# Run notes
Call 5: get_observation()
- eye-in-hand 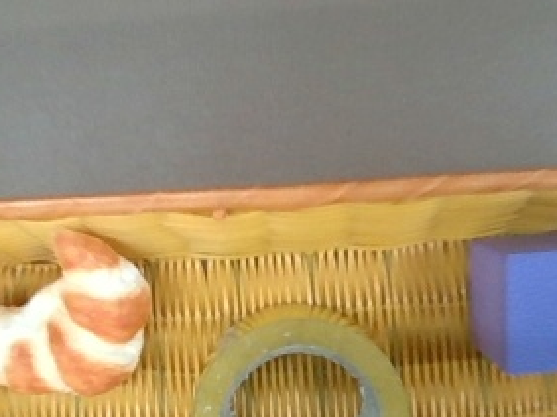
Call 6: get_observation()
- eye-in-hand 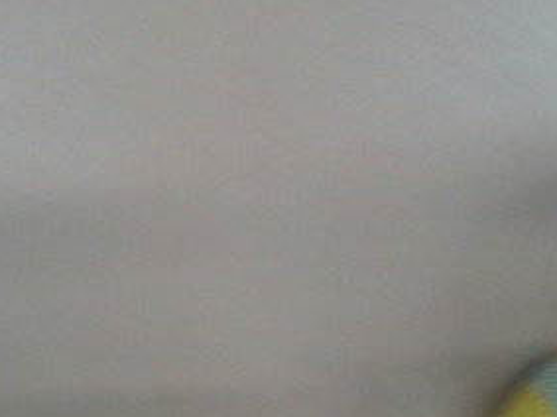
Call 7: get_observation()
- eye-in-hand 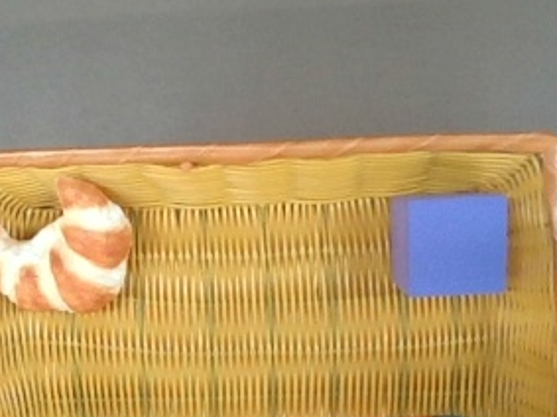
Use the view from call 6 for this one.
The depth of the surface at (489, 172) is 28.9 cm.
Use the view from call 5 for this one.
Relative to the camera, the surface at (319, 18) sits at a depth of 42.9 cm.
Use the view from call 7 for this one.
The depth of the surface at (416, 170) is 50.0 cm.
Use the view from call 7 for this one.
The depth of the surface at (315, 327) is 53.5 cm.
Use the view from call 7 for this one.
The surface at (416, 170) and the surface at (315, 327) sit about 13.0 cm from each other.
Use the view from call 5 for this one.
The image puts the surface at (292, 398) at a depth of 43.4 cm.
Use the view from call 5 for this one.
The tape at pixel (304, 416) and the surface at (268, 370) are 3.4 cm apart.
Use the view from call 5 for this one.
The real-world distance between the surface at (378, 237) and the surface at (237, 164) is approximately 8.8 cm.
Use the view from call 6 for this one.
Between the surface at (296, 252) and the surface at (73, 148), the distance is 9.3 cm.
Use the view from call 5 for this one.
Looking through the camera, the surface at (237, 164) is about 43.1 cm away.
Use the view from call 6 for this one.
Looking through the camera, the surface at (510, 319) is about 29.5 cm away.
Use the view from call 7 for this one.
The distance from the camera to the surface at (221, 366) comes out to 53.5 cm.
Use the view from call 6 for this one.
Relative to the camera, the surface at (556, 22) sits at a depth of 28.4 cm.
